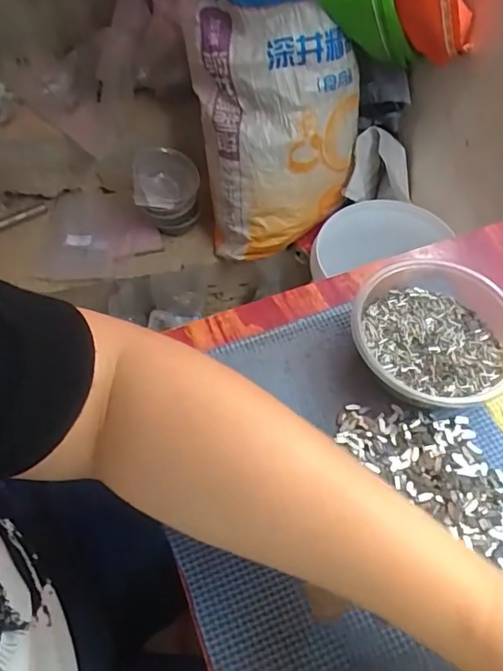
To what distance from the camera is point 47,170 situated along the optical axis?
3.873ft

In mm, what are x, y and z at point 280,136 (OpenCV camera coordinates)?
(52, -356, 931)

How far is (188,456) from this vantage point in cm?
25.9

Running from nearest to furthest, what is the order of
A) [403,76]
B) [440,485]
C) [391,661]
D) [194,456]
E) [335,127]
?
[194,456], [391,661], [440,485], [335,127], [403,76]

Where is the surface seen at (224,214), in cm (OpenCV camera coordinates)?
(-5.5, -24.9, 107.1)

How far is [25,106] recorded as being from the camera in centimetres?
114.5

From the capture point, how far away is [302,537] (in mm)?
248

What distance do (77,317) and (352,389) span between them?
20.3 centimetres

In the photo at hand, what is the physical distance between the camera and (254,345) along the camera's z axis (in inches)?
15.80

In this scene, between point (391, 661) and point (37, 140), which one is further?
point (37, 140)

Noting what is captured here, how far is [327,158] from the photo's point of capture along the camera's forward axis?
976 mm

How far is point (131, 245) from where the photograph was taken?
1146mm

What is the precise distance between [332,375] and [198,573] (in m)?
0.164

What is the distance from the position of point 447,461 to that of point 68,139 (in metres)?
1.048

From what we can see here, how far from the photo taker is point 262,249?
1075 mm

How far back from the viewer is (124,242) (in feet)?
3.746

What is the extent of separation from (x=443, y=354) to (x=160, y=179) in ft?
2.884

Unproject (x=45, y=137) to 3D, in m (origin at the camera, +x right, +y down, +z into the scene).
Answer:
(-0.448, -0.430, 1.135)

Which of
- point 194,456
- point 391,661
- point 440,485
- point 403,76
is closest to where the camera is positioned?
point 194,456

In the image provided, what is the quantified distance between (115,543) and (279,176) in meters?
0.727

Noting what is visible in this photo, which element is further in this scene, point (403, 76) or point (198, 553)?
point (403, 76)

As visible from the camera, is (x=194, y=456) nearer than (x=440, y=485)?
Yes

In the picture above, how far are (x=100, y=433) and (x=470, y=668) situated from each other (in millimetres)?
197
